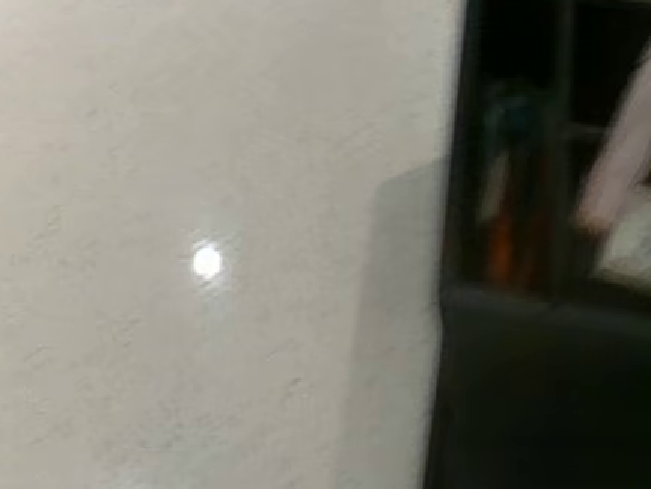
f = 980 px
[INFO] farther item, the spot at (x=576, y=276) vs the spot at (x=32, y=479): the spot at (x=32, y=479)
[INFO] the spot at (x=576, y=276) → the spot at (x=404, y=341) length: 112 mm
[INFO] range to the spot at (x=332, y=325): 427 mm
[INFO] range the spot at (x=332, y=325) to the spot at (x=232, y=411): 58 mm
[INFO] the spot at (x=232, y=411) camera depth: 408 mm
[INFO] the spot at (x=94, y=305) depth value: 462 mm
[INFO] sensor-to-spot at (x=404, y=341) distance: 415 mm
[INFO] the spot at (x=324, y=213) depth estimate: 473 mm
